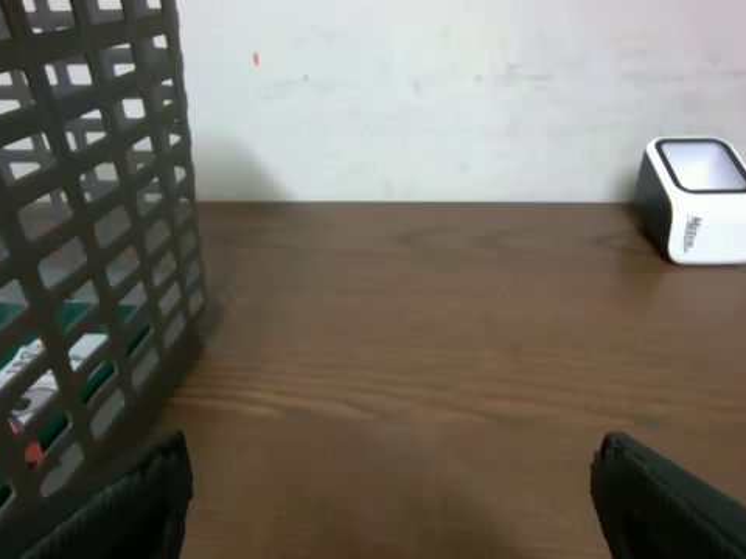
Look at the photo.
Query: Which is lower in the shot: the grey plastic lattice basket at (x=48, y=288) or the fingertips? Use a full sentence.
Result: In the shot, the fingertips appear lower than the grey plastic lattice basket at (x=48, y=288).
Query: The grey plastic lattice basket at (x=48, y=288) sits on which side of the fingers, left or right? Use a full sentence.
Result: To grasp the grey plastic lattice basket, the jaws have to slide left.
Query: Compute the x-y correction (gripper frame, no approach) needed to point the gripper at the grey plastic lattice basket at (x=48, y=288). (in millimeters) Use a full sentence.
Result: To line the gripper up with the grey plastic lattice basket at (x=48, y=288) in its own frame, it should move 139mm to the left and 21mm down.
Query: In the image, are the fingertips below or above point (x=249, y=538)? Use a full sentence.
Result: The fingertips appear above point (x=249, y=538) in the image.
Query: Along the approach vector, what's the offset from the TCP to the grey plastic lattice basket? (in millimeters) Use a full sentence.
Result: The forward distance from the fingertips along the gripper's axis to the grey plastic lattice basket is 112mm.
